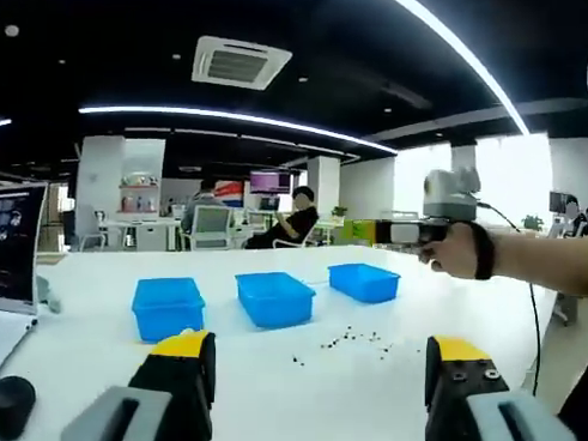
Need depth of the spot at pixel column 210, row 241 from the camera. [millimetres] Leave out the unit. 2740
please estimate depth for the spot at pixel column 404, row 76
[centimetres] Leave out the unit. 239.0
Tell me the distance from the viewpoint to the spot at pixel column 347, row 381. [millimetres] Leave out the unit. 249
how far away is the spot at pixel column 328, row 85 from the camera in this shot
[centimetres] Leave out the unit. 284.2
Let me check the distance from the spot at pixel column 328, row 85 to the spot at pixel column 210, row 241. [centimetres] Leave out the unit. 237.0
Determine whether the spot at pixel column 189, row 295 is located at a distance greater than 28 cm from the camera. yes
